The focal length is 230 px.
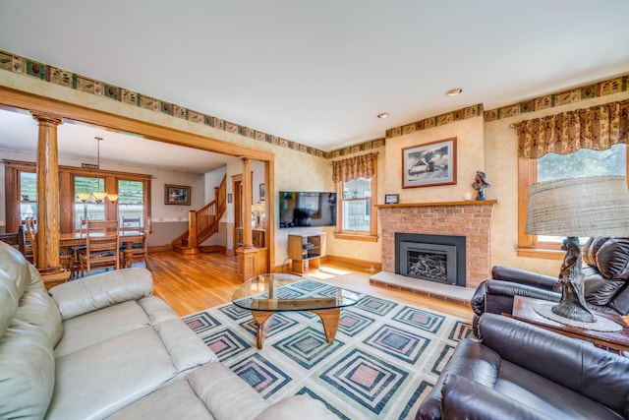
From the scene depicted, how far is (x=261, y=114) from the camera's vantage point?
338 cm

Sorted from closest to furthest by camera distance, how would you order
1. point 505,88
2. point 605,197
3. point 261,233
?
1. point 605,197
2. point 505,88
3. point 261,233

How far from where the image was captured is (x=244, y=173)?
3959 millimetres

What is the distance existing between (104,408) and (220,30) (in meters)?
2.36

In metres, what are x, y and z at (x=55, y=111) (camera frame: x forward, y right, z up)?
(2.24, -2.49, 0.95)

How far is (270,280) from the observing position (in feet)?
9.01

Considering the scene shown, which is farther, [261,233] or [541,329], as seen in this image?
[261,233]

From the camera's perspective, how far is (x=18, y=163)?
4.99m

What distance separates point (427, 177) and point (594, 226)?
2.67 meters

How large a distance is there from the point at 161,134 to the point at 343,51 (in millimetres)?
2342

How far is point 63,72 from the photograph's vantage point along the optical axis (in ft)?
7.54

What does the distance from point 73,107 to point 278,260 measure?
3.37 m

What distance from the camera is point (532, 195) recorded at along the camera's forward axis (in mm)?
1316

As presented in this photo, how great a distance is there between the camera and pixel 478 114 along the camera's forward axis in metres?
3.17

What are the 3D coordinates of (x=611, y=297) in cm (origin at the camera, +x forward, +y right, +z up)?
(156, 200, -59)

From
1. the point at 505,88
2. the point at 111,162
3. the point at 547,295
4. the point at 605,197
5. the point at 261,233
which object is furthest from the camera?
the point at 111,162

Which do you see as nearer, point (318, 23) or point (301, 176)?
point (318, 23)

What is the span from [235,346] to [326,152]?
4.28 meters

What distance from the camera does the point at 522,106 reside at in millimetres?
3078

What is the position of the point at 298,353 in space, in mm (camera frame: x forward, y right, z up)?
(1938, -135, -1193)

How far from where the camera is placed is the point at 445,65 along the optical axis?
2.29 metres

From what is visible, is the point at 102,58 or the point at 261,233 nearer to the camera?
the point at 102,58

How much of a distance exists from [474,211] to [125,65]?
4.37 meters
